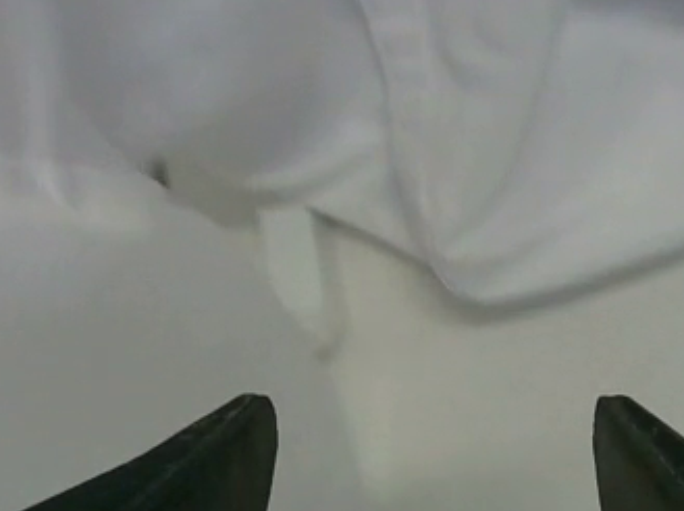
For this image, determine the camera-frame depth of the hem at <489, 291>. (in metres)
0.38 metres
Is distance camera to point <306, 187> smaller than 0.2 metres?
nope
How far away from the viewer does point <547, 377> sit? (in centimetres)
36 centimetres
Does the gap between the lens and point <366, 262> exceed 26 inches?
nope
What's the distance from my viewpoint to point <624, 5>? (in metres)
0.37 metres
